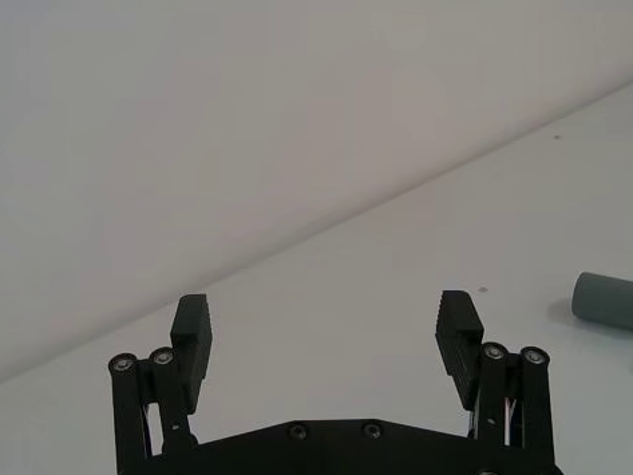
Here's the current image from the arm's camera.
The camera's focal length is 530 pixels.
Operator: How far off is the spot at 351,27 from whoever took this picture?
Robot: 408 mm
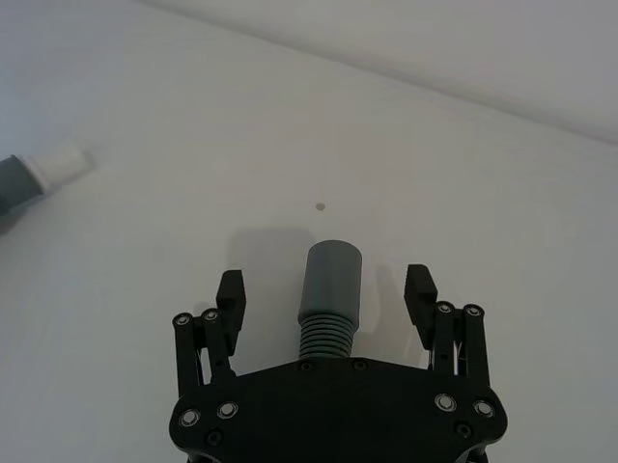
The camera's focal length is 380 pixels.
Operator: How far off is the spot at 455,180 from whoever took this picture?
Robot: 243 mm
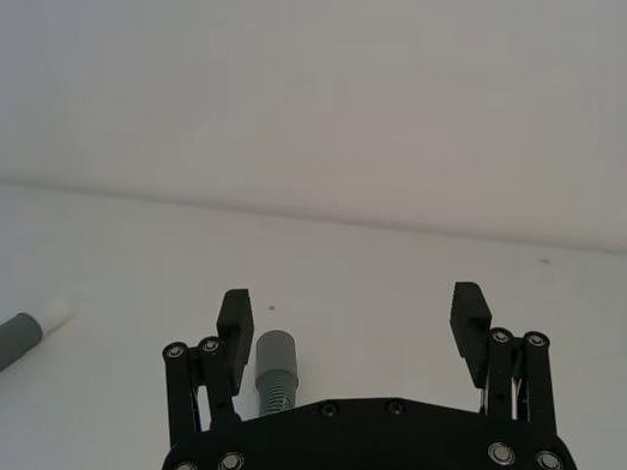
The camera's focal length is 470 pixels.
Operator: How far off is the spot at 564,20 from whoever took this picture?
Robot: 362 mm
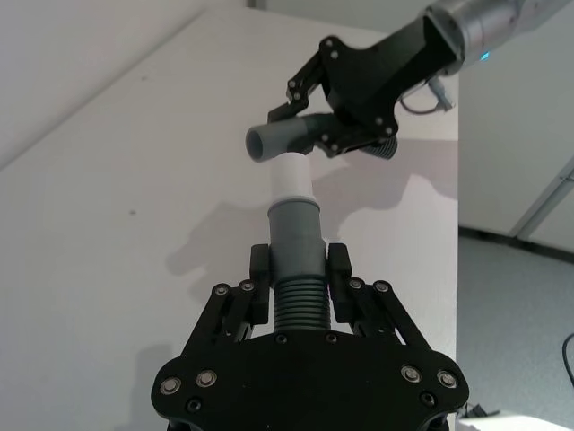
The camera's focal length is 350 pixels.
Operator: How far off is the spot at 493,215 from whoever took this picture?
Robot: 1304 mm
